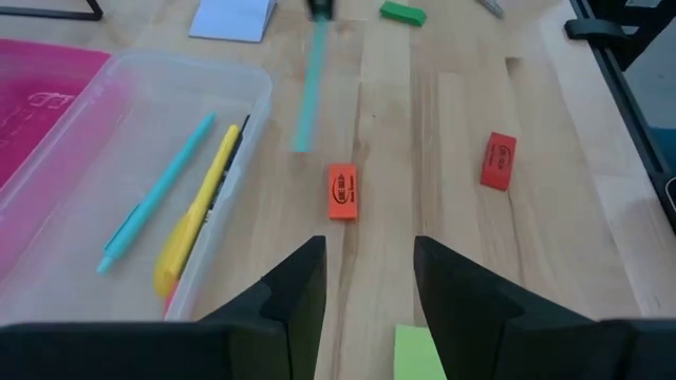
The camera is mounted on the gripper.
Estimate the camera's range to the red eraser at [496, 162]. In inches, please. 10.2 inches
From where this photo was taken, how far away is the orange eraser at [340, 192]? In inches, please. 9.6 inches
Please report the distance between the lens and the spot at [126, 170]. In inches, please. 10.1 inches
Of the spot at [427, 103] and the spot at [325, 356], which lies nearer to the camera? the spot at [325, 356]
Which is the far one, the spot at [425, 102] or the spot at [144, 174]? the spot at [425, 102]
